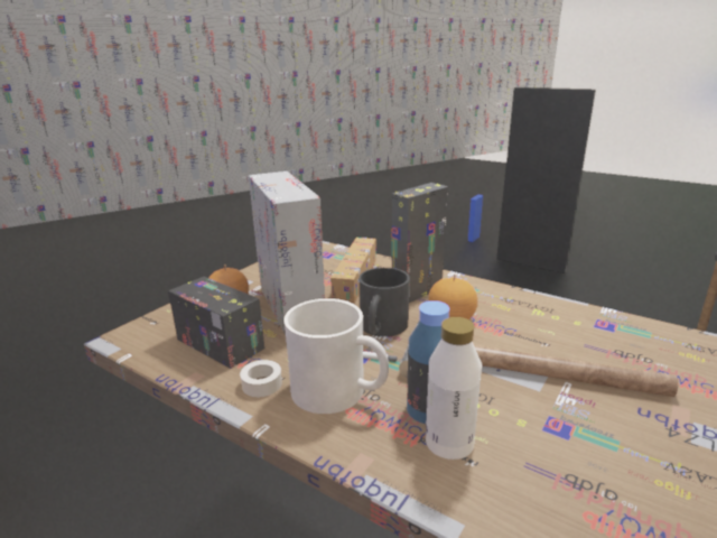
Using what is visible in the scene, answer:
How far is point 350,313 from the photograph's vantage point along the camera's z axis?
598mm

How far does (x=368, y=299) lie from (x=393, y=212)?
0.15 metres

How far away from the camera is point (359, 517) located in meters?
1.29

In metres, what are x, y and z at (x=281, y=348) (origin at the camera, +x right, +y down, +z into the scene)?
(-0.106, 0.109, 0.694)

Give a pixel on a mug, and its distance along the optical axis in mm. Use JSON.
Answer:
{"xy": [384, 300], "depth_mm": 692}

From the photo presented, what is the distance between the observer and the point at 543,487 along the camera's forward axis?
1.540 ft

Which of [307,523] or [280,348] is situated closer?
[280,348]

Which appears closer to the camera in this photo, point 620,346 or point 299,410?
point 299,410

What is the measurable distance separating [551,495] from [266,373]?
1.140 ft

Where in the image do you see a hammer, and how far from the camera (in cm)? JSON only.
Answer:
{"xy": [571, 370], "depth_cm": 60.1}

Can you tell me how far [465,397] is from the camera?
473 millimetres

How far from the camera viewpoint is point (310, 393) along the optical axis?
56.0 cm

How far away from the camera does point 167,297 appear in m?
2.46

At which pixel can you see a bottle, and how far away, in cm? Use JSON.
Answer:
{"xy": [453, 391], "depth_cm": 47.0}

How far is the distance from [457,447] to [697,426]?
0.878 ft

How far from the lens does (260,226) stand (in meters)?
0.76

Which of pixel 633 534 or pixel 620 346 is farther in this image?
pixel 620 346

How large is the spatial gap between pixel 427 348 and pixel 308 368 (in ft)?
0.43

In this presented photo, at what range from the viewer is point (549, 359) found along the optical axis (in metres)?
0.61

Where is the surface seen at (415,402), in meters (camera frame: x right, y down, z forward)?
(0.061, 0.145, 0.547)
